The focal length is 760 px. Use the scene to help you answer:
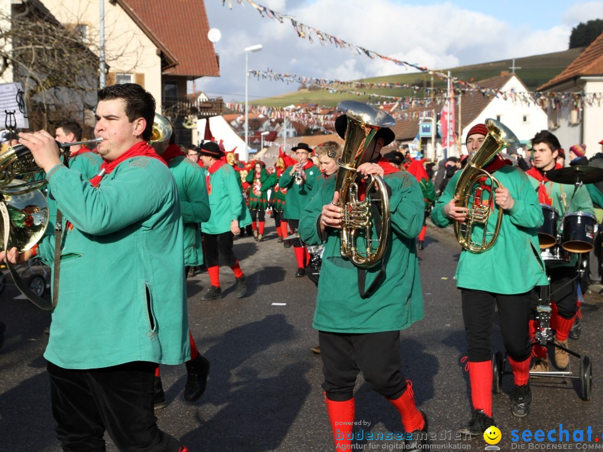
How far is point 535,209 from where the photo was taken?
181 inches

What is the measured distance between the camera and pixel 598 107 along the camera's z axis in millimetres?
31733

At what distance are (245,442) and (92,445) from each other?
56.4 inches

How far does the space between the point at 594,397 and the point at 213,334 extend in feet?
11.4

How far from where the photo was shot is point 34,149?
111 inches

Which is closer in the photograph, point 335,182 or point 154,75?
point 335,182

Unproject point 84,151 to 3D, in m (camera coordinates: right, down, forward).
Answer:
(-1.99, -0.68, 6.96)

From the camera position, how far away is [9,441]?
174 inches

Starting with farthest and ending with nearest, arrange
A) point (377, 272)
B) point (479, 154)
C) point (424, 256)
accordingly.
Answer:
point (424, 256), point (479, 154), point (377, 272)

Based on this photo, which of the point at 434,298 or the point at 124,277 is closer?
the point at 124,277

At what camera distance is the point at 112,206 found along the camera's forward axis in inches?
110

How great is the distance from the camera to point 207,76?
142 ft

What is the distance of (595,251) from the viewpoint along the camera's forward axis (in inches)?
416

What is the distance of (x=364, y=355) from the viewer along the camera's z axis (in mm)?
3702

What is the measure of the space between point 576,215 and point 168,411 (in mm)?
3232

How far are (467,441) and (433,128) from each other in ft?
91.1

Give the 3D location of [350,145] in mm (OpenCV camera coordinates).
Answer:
(225, -369, 3490)

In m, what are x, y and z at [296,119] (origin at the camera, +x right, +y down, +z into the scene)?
(-0.23, -5.18, 37.13)

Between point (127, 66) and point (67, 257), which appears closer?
point (67, 257)

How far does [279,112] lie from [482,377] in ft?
97.2

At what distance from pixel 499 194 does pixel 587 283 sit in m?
5.51

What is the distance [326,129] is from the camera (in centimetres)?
4293

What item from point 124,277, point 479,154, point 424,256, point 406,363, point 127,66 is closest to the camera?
point 124,277
